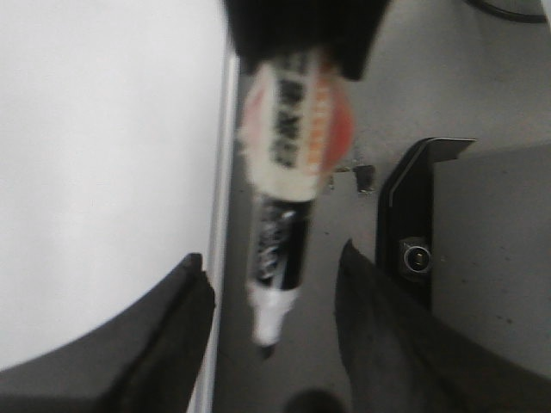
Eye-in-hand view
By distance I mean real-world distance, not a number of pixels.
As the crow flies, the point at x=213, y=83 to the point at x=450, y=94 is 810 mm.
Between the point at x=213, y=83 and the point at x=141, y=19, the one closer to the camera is the point at x=141, y=19.
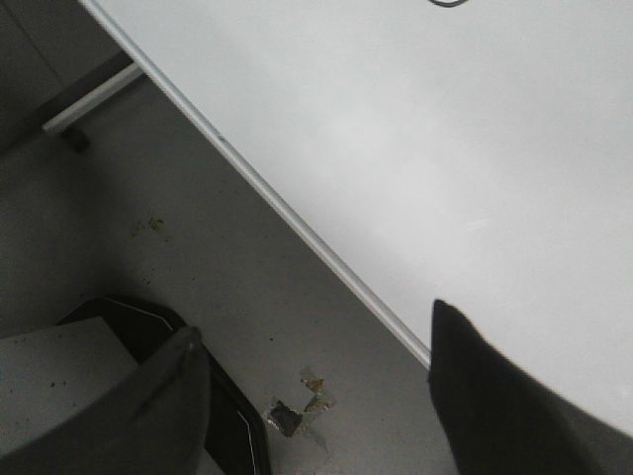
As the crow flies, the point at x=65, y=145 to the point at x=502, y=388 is 1330 mm.
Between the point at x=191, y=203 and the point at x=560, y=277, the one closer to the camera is the point at x=560, y=277.
